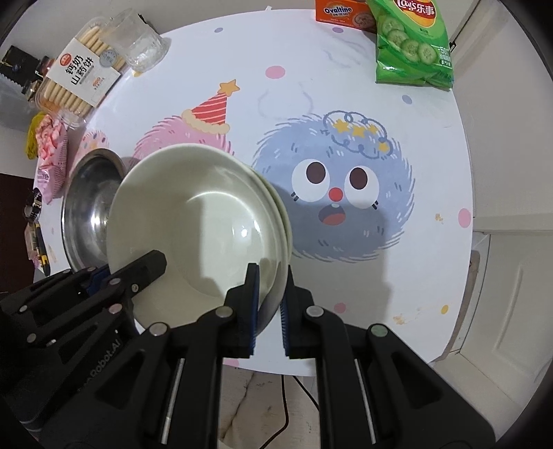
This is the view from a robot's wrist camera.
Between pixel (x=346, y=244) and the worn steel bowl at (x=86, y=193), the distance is 0.37 m.
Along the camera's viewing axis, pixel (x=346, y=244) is 0.21 m out.
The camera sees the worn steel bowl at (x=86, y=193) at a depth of 0.24 m.
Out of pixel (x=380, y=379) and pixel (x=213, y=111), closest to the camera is pixel (x=380, y=379).
